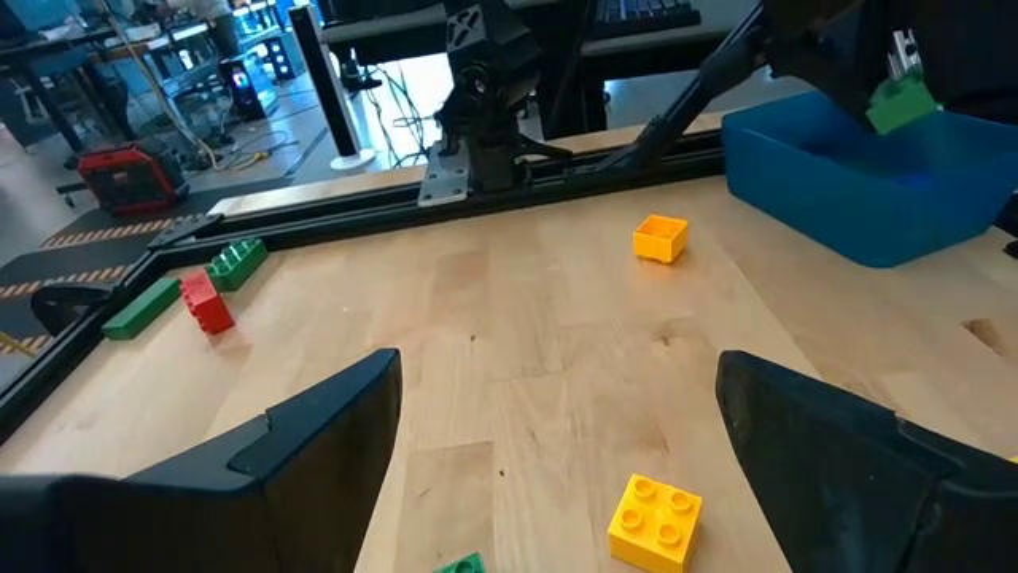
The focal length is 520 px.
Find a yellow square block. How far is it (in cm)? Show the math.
Location: (652, 527)
Edges: (615, 513), (692, 540)
Size in the image = √((692 - 615)² + (540 - 513)²) = 82 px
True size ≈ 3.2 cm
Distance = focal length × true size / size in the image = 520 × 3.2 / 82 = 20.3 cm
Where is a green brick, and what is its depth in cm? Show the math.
Location: (902, 102)
Edges: (889, 80), (908, 121)
Size in the image = √((908 - 889)² + (121 - 80)²) = 45 px
True size ≈ 2.9 cm
Distance = focal length × true size / size in the image = 520 × 2.9 / 45 = 33.5 cm
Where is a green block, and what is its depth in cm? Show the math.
Location: (153, 301)
Edges: (110, 338), (178, 281)
Size in the image = √((178 - 110)² + (338 - 281)²) = 89 px
True size ≈ 7.6 cm
Distance = focal length × true size / size in the image = 520 × 7.6 / 89 = 44.4 cm
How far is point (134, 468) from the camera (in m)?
0.316
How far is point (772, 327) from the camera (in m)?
0.324
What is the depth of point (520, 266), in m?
0.431
